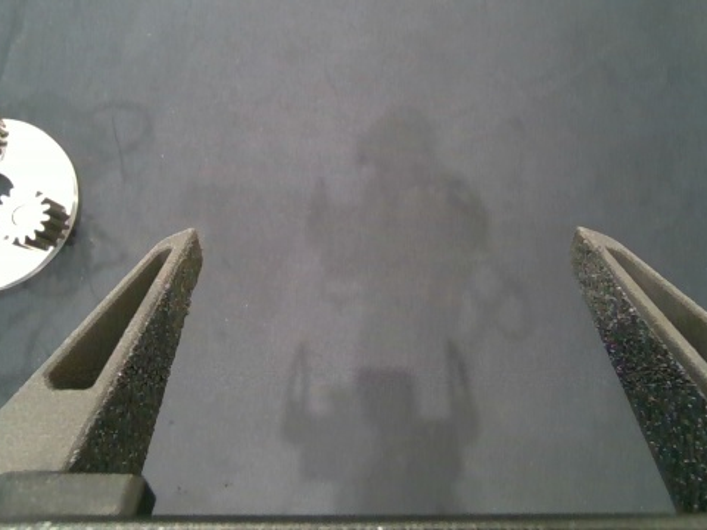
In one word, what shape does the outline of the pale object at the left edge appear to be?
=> Round
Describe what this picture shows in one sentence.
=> Two open, empty gripper fingers reach over a dark grey surface marked by faint shadows, with a pale disc carrying small gears partly visible at the left edge.
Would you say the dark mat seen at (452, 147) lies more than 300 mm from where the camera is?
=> yes
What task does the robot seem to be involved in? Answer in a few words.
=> Possibly gear handling or assembly
